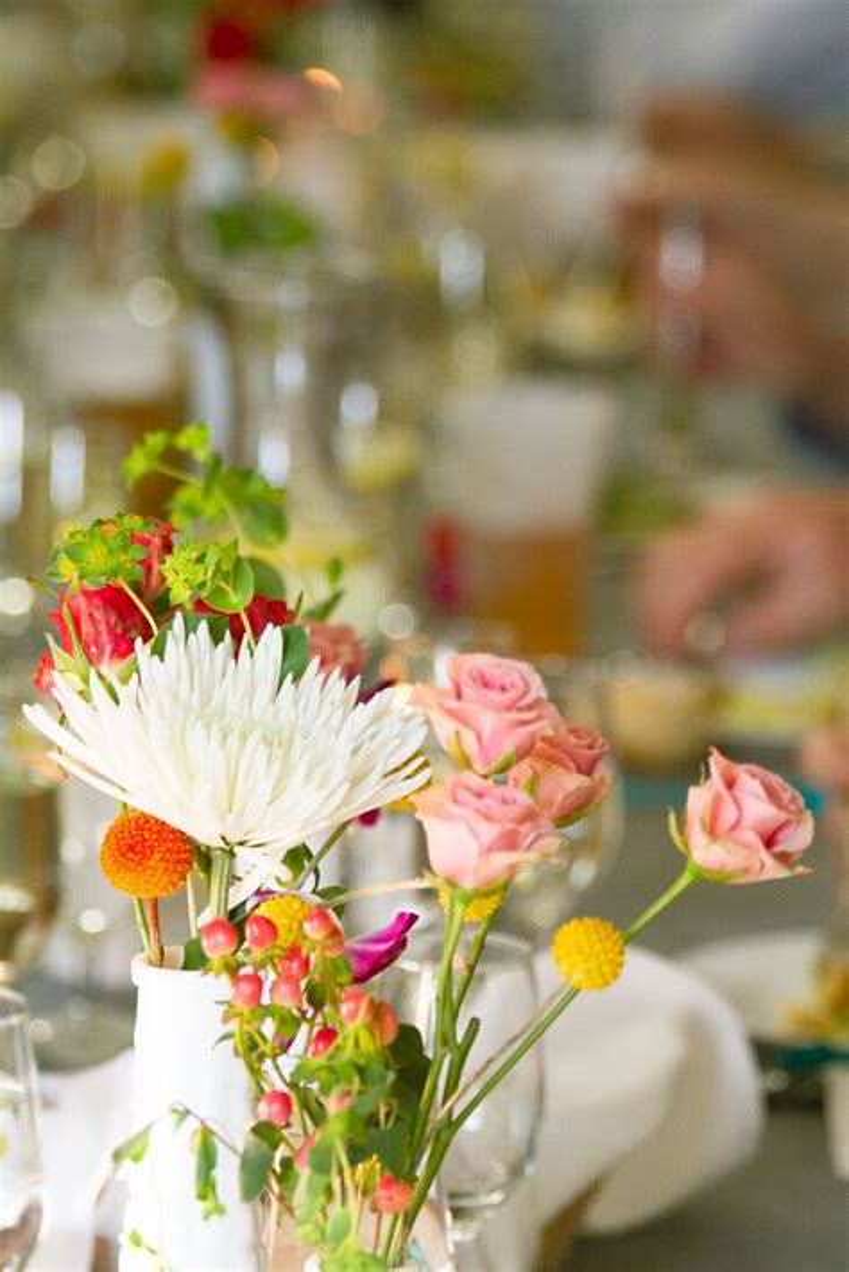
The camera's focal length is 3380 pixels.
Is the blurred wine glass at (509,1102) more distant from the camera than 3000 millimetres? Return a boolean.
False

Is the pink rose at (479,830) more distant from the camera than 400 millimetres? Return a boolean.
True

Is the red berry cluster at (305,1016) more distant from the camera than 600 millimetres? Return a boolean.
True

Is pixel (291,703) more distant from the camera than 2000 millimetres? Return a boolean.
False

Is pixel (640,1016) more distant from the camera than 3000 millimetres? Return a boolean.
False

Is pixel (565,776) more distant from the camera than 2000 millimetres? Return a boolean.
False

